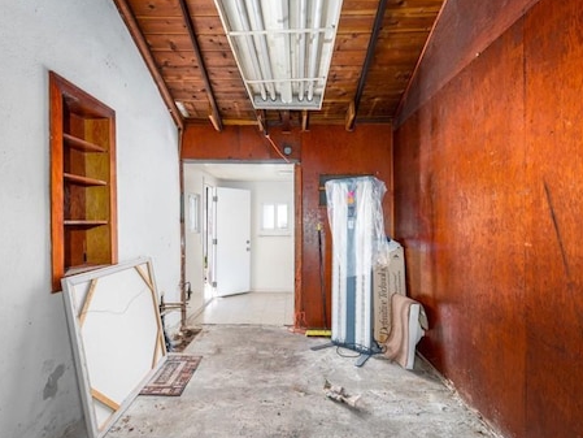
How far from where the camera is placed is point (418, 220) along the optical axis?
3101mm

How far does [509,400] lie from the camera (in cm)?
181

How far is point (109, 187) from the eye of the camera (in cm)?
246

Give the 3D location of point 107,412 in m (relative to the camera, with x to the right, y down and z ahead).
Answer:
(-1.09, 1.14, 1.96)

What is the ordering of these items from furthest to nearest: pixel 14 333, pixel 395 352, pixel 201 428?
pixel 395 352
pixel 201 428
pixel 14 333

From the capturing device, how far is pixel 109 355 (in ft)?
6.86

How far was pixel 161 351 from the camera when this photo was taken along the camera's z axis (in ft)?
9.38

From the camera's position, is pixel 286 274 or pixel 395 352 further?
pixel 286 274

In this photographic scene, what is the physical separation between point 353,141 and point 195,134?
1853mm

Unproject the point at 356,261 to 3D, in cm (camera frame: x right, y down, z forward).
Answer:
(62, 42, 331)

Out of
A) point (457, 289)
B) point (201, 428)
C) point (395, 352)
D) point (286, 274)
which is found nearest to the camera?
point (201, 428)

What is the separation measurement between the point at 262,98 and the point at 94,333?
92.1 inches

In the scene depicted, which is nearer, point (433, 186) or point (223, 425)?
point (223, 425)

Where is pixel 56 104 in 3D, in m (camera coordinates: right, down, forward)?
(-1.32, -0.64, 1.91)

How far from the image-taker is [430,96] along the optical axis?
112 inches

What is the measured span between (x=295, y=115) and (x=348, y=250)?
1647 millimetres

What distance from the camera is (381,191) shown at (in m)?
3.34

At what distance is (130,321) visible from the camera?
2.41m

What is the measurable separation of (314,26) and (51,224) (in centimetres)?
198

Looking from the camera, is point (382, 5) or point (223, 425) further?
point (382, 5)

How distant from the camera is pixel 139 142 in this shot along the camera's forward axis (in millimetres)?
2946

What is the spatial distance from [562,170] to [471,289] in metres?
0.96

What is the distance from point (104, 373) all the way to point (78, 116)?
1730mm
